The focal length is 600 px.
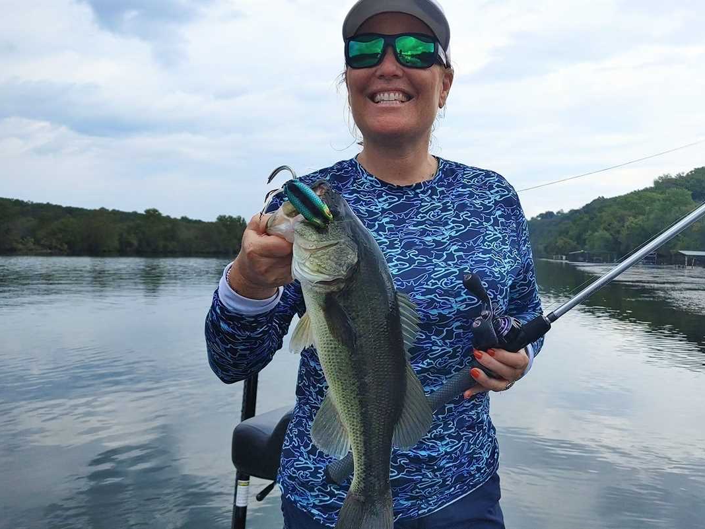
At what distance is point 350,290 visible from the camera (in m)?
2.02

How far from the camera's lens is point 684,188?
57.6 metres

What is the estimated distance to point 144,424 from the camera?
43.6 feet

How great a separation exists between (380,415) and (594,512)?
864 centimetres

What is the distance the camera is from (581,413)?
46.5ft

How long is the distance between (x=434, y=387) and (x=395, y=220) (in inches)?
27.6

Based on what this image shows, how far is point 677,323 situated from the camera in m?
29.0

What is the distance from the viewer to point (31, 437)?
12710 millimetres

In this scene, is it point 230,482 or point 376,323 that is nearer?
point 376,323

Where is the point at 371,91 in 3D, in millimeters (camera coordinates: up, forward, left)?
(738, 2571, -84)

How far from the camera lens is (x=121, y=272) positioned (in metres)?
68.3

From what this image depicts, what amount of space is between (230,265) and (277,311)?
28 centimetres

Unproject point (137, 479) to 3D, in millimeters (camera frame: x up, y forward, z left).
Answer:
(-3675, 10469, 3663)

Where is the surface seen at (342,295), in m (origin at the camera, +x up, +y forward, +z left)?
(-0.10, 2.02, 0.03)

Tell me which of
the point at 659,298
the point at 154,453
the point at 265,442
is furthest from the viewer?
the point at 659,298

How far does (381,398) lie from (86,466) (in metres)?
10.5

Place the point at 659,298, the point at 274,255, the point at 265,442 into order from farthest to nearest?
the point at 659,298 → the point at 265,442 → the point at 274,255

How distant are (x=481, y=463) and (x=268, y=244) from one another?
4.23 ft

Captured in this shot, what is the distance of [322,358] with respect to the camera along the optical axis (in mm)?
2083

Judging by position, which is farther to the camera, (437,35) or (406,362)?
(437,35)

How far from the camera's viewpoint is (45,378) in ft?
57.9

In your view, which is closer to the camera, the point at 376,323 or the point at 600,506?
the point at 376,323

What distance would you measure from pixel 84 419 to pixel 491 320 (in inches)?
526
